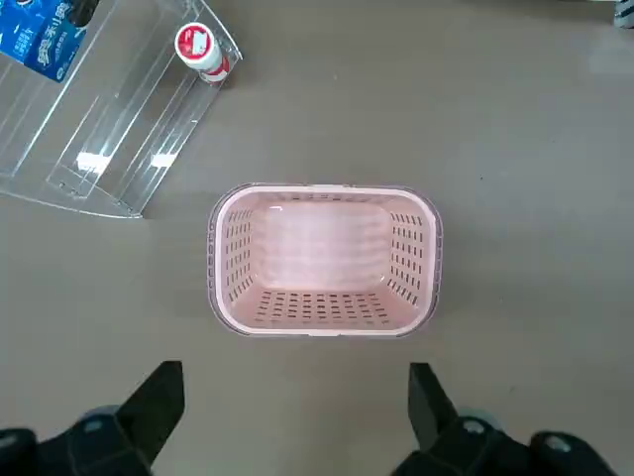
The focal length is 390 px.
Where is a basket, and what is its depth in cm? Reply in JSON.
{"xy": [322, 260], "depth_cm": 66.7}
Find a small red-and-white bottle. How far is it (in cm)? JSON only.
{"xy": [203, 51], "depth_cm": 51.1}
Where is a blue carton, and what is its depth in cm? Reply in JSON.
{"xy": [43, 38], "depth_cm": 38.3}
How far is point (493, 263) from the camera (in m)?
0.683
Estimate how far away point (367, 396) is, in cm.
70.3
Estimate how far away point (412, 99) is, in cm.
64.4
